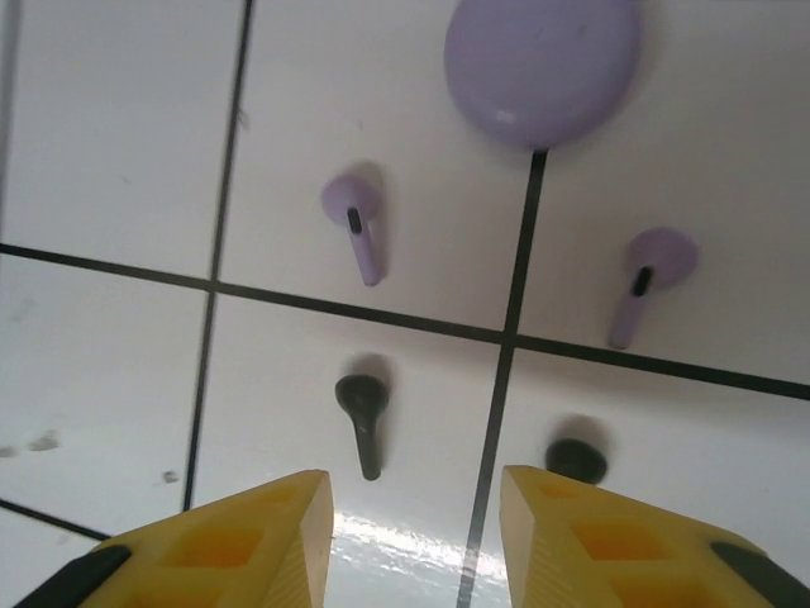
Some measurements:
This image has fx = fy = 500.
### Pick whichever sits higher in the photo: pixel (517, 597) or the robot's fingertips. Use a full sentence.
The robot's fingertips are higher in the photo.

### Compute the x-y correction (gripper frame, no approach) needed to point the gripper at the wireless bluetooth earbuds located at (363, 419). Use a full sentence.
The alignment correction needed for the wireless bluetooth earbuds located at (363, 419) in the tool frame is 14 mm left and 23 mm down.

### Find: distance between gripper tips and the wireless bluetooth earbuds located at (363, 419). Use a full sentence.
The gap between the jaw tips and the wireless bluetooth earbuds located at (363, 419) is about 57 mm.

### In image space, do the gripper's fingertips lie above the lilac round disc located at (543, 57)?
No.

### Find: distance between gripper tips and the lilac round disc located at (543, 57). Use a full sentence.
The gap between the jaw tips and the lilac round disc located at (543, 57) is about 105 mm.

